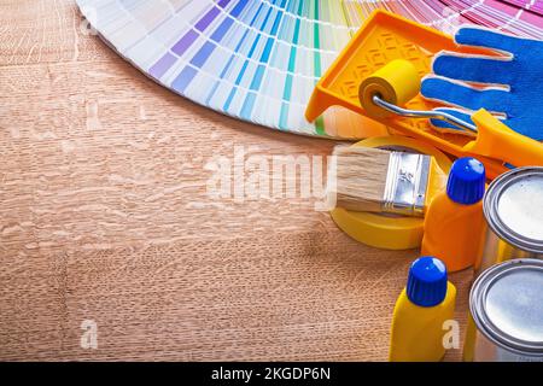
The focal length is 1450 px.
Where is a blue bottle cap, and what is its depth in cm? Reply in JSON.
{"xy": [427, 281], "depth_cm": 103.4}
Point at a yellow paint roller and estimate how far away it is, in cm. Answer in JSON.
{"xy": [390, 87], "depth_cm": 121.9}
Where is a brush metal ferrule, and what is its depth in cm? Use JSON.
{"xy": [407, 183], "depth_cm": 116.9}
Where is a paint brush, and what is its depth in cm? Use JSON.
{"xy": [384, 181], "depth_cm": 116.8}
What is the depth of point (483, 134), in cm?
118.7
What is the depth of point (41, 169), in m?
1.260
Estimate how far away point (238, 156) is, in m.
1.262
